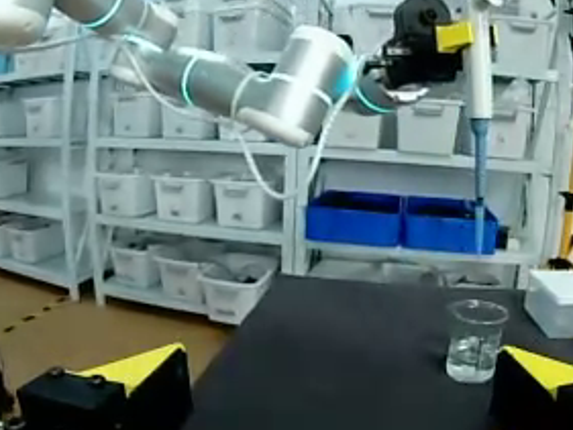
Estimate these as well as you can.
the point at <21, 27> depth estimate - 0.40 meters
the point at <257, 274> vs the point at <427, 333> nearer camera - the point at <427, 333>
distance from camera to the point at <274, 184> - 2.07 meters
